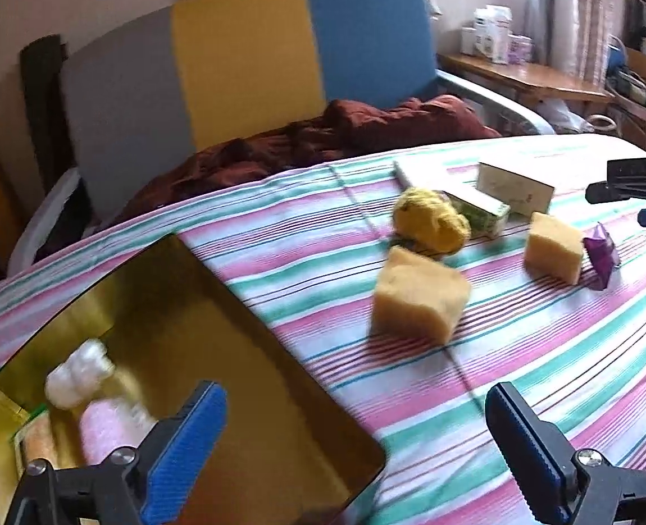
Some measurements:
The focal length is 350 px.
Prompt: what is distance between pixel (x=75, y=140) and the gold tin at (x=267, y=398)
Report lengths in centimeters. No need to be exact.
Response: 100

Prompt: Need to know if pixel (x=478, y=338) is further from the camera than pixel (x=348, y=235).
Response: no

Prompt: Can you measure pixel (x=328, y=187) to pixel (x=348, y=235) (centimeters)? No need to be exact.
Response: 10

